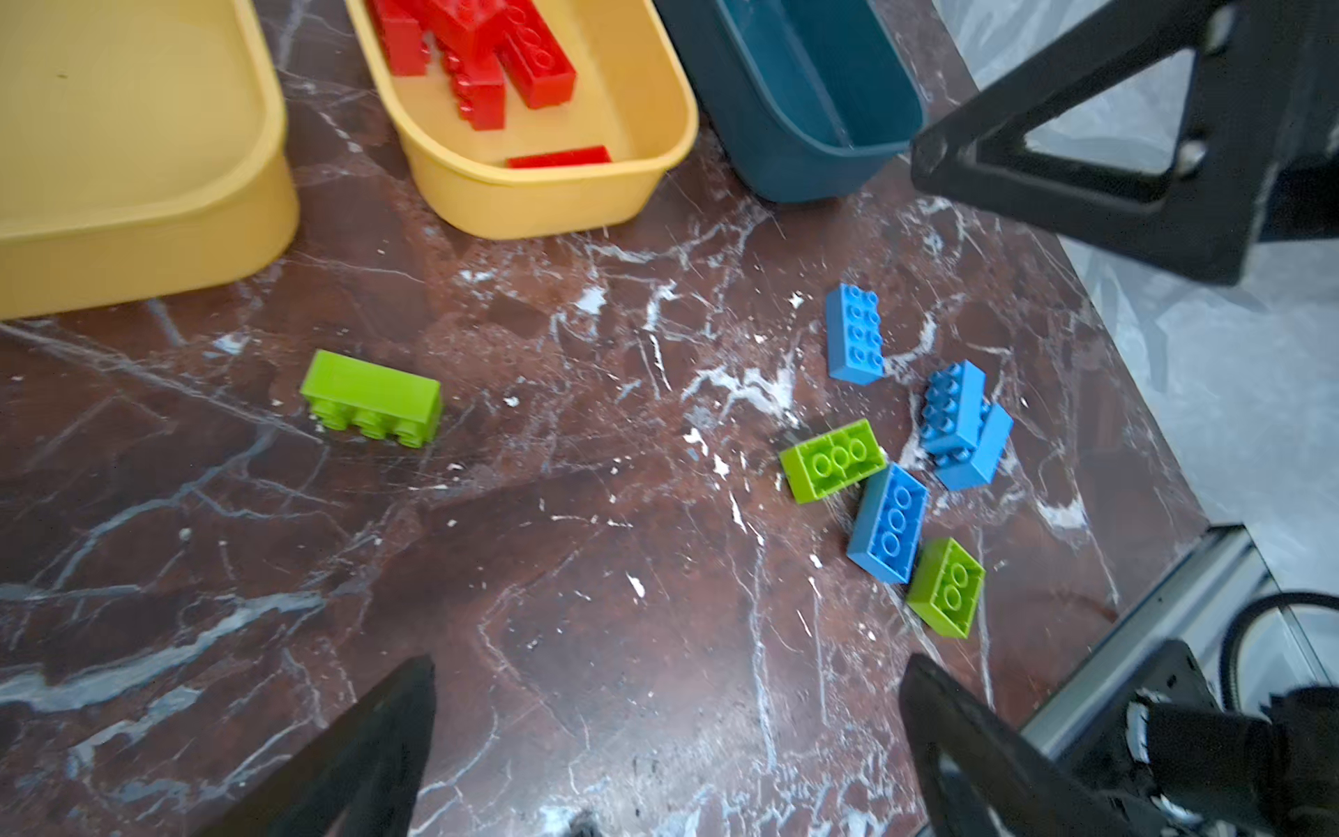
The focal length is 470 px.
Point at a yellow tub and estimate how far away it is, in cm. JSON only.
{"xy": [630, 111], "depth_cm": 31.8}
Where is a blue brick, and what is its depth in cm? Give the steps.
Location: (886, 536)
Opposite edges: (874, 577), (905, 471)
Apparent span = √((905 − 874)² + (577 − 471)²) = 110 px
Actual span ≈ 7.0 cm
Distance = focal length × actual span / apparent span = 470 × 7.0 / 110 = 29.9 cm
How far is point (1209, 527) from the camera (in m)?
0.484
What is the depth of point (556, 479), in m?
0.251
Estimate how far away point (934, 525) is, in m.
0.339
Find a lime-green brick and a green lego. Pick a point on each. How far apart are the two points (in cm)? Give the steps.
Lime-green brick: at (950, 577), depth ≈ 30.3 cm
Green lego: at (360, 393), depth ≈ 19.9 cm
Gap in the image plane ≈ 33.0 cm
Depth gap = 30.3 − 19.9 = 10.4 cm
Straight-line distance = √(gap in the image plane² + depth gap²) = √(33.0² + 10.4²) = 34.6 cm
